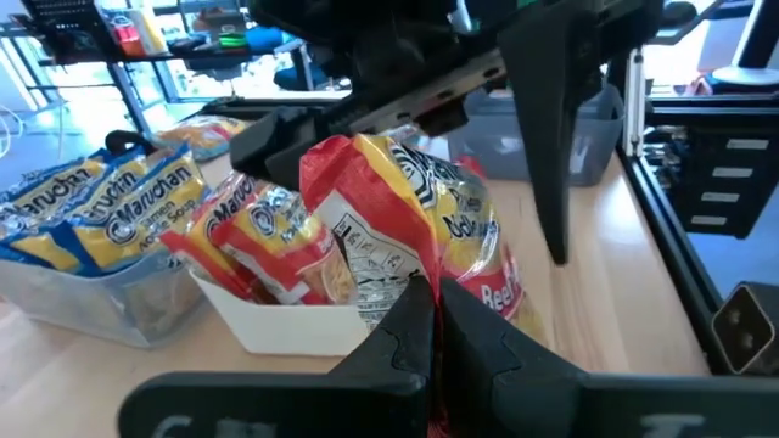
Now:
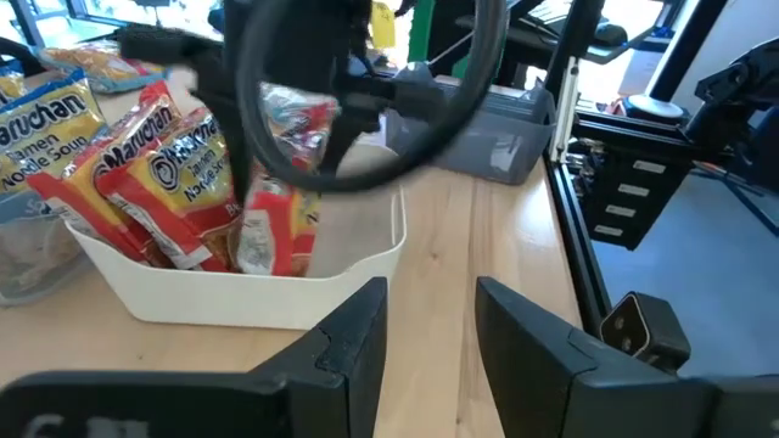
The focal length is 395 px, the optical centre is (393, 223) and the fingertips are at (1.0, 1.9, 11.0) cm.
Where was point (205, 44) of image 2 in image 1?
[293, 119]
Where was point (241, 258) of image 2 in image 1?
[334, 290]
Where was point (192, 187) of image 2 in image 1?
[287, 231]
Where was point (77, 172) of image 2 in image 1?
[195, 227]
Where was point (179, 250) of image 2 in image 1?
[282, 287]
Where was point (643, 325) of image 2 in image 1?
[764, 317]
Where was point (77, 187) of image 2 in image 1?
[196, 241]
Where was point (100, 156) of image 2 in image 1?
[211, 212]
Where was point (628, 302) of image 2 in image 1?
[741, 293]
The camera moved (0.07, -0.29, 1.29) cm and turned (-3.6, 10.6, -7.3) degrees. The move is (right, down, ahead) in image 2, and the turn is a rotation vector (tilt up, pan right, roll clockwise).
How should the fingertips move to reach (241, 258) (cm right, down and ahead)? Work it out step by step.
Same point in image 1: (334, 290)
Lens distortion: small
Without the rotation = (334, 290) rotated by (3.6, -10.6, 7.3) degrees = (250, 254)
Shift in x = 250 − 241 = 9 px, too small to triangulate
Estimated depth ≈ 24.6 cm
Right of the camera = (x − centre x) × depth ÷ focal length = (241 − 393) × 24.6 ÷ 395 = -9.5 cm
Down from the camera = (y − centre y) × depth ÷ focal length = (258 − 223) × 24.6 ÷ 395 = 2.2 cm
From the fingertips = (right, down, depth) − fingertips = (-9.5, 2.2, 24.6) − (1.0, 1.9, 11.0) = (-10.5, 0.3, 13.6) cm
Is that point where the fingertips would close? no
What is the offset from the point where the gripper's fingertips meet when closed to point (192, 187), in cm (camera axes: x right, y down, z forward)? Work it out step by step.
Same point in image 1: (287, 231)
Lens distortion: small, but the point shifts too little to triangulate reliably
Estimated depth ≈ 24.3 cm
Right of the camera = (x − centre x) × depth ÷ focal length = (192 − 393) × 24.3 ÷ 395 = -12.4 cm
Down from the camera = (y − centre y) × depth ÷ focal length = (187 − 223) × 24.3 ÷ 395 = -2.2 cm
From the fingertips = (right, down, depth) − fingertips = (-12.4, -2.2, 24.3) − (1.0, 1.9, 11.0) = (-13.4, -4.1, 13.3) cm
Is that point where the fingertips would close? no
